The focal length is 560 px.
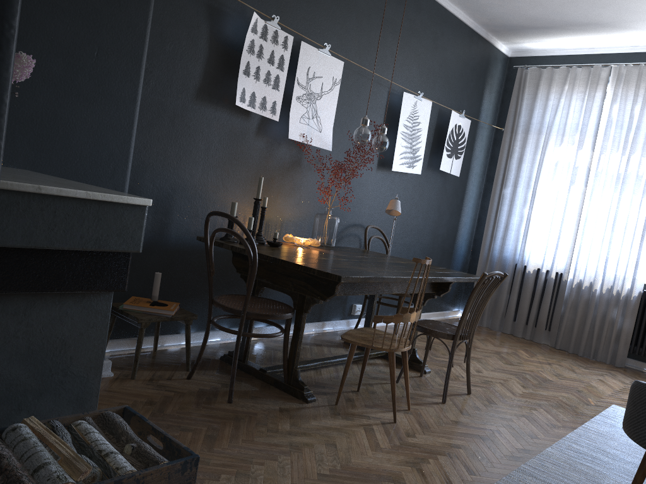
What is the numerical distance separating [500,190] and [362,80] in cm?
235

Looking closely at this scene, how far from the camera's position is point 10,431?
1406 mm

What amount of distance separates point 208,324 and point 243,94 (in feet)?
4.68

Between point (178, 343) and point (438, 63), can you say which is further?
point (438, 63)

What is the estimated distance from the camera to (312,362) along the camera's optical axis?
3451 mm

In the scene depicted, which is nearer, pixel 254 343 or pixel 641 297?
pixel 254 343

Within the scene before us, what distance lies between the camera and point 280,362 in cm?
355

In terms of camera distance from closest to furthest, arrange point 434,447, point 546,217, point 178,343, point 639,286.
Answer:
point 434,447
point 178,343
point 639,286
point 546,217

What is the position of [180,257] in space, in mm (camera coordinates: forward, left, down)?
(3415, 872, 40)

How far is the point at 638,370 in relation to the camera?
5.18 metres

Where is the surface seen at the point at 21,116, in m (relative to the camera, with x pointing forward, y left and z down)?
(2.33, 1.26, -0.56)

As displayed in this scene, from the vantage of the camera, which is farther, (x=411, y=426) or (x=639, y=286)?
(x=639, y=286)

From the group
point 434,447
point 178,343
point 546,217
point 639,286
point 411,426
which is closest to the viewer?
point 434,447

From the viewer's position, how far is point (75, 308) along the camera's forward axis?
5.49ft

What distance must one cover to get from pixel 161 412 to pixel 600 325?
171 inches

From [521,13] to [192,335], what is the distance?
401 centimetres

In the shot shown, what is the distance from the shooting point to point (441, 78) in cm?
523

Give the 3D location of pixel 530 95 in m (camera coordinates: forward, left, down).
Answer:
(5.80, -2.15, -1.61)

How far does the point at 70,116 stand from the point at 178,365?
1.45 meters

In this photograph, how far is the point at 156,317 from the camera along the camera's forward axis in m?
2.90

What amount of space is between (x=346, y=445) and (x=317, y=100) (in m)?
2.39

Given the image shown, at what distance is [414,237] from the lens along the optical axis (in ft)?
17.7

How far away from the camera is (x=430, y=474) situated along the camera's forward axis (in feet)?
7.73
